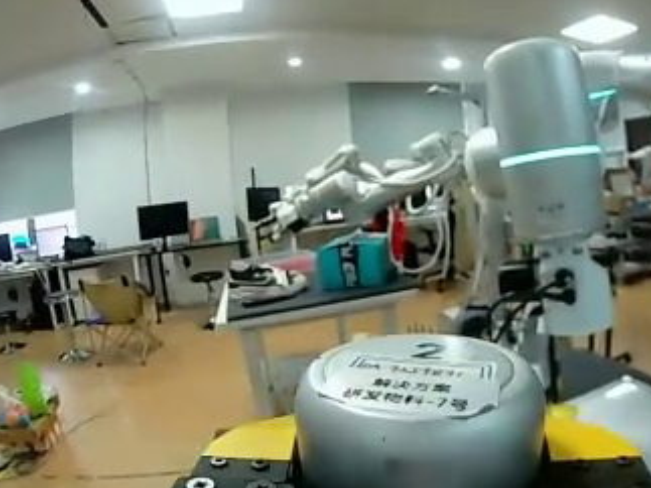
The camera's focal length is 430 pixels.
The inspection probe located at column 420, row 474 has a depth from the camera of 63 mm.
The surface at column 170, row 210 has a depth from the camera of 4463 mm.
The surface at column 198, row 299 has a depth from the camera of 4941 mm.
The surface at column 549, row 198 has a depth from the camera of 330 mm.
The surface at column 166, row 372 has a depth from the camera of 2930 mm.
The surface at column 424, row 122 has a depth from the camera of 5117 mm.
